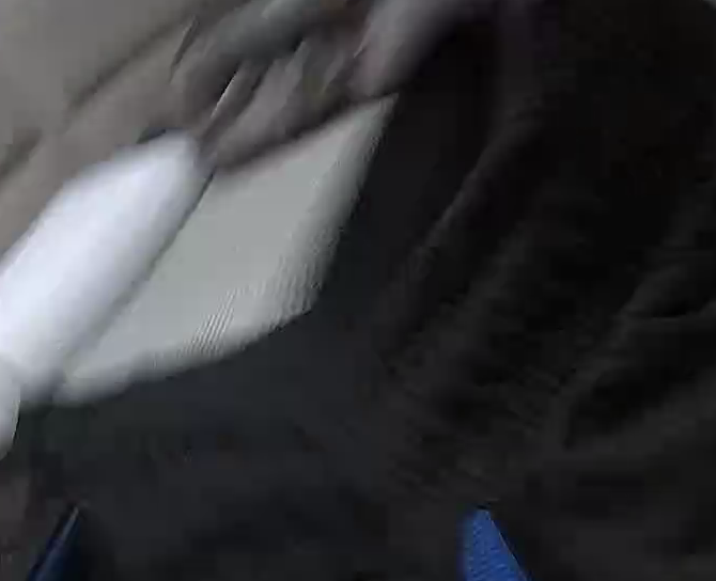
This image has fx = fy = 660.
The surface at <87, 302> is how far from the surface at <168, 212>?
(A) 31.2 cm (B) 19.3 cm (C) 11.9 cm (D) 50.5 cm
B
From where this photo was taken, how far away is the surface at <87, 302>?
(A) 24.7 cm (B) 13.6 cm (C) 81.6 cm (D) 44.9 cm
C
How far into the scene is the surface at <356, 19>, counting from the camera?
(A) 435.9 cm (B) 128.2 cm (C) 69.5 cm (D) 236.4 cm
C
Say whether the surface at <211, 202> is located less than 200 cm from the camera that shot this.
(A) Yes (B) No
A
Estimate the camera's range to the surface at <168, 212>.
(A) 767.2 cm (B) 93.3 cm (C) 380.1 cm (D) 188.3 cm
B
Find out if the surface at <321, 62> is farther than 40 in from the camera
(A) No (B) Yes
A
